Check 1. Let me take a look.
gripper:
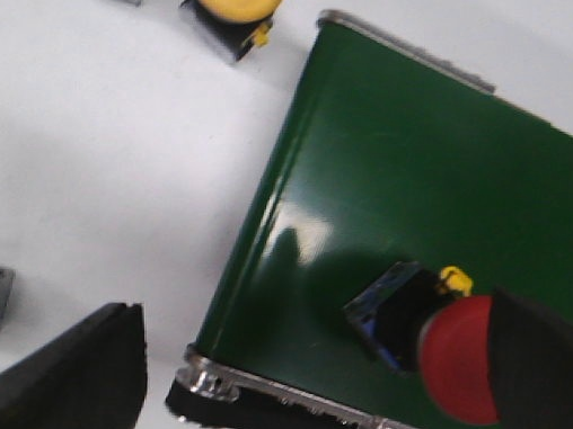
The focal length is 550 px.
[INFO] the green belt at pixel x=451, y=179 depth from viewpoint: 23.7 centimetres
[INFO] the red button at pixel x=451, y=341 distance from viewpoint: 15.7 centimetres
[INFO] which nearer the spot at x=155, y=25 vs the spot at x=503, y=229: the spot at x=503, y=229
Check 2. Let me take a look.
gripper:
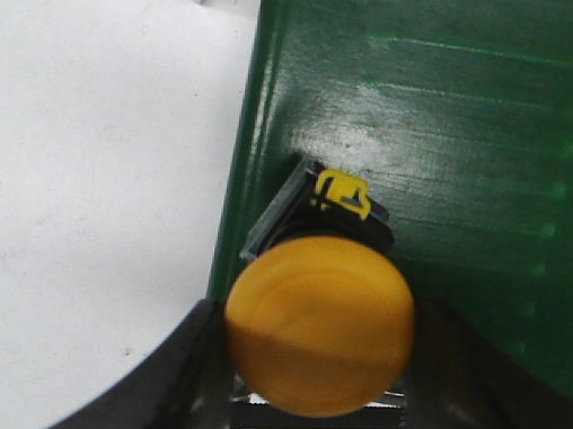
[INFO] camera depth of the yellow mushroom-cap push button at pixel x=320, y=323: 11.2 centimetres
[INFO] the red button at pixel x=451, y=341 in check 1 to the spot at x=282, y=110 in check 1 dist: 17.2 centimetres
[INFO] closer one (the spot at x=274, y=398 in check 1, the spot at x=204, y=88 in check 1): the spot at x=274, y=398 in check 1
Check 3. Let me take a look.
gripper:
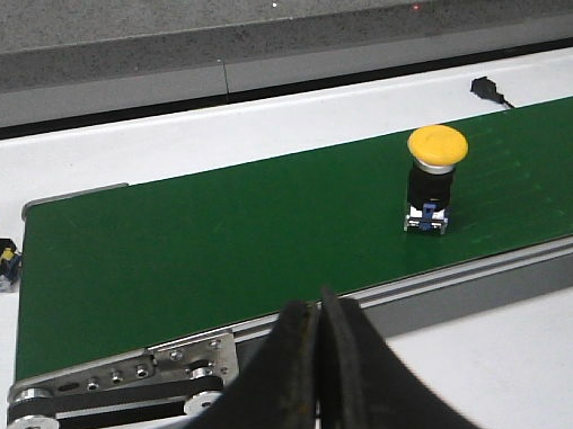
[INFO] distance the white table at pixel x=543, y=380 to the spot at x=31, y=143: 52.8 centimetres
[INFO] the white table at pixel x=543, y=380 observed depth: 38.8 centimetres
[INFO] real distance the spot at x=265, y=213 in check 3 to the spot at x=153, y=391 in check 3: 14.7 centimetres
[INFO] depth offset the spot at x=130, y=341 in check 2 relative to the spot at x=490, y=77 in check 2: 8.7 centimetres
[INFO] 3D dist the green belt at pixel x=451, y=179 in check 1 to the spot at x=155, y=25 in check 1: 16.5 centimetres
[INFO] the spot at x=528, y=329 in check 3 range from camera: 41.6 centimetres
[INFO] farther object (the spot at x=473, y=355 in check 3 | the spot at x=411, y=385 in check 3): the spot at x=473, y=355 in check 3
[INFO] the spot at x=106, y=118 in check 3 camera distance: 61.9 centimetres
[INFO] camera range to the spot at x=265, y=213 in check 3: 41.8 centimetres
